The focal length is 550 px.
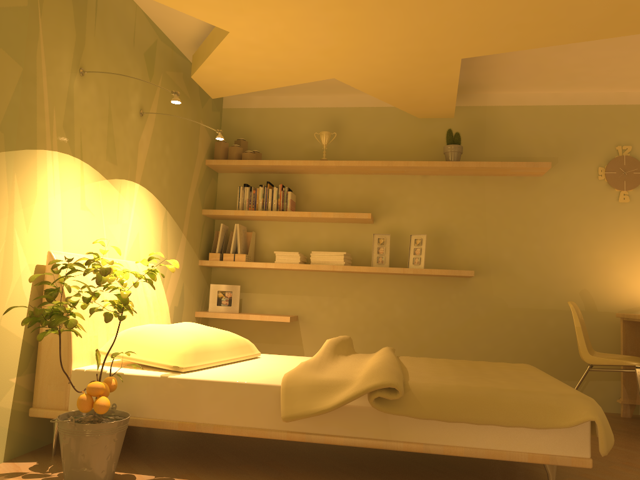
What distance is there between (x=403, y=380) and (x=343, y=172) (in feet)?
8.38

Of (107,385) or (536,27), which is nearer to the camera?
(107,385)

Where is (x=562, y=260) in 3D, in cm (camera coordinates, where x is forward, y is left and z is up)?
(418, -183, -15)

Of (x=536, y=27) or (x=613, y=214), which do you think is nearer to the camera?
(x=536, y=27)

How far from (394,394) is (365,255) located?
7.93 feet

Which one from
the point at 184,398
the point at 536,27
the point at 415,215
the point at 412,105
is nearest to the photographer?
the point at 184,398

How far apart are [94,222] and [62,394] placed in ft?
3.00

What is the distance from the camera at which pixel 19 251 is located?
2.35m

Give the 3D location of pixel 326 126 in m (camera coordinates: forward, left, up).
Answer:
(4.58, -0.05, 0.94)

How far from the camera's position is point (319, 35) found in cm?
301

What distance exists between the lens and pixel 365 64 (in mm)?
3366

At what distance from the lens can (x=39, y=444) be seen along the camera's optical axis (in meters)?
2.51

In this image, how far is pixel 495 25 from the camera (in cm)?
281

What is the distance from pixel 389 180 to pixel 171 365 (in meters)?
2.58

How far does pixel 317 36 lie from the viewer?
303 cm

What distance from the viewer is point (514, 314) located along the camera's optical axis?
419cm

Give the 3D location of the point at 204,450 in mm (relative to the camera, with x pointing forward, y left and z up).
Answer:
(2602, 544, -987)

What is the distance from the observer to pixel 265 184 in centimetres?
462

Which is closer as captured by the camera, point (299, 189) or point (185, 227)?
point (185, 227)

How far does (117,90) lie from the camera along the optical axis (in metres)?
3.08

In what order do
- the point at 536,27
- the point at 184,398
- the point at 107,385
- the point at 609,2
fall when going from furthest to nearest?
1. the point at 536,27
2. the point at 609,2
3. the point at 184,398
4. the point at 107,385

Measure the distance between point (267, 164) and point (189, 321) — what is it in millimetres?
1345

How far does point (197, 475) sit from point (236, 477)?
0.16 meters
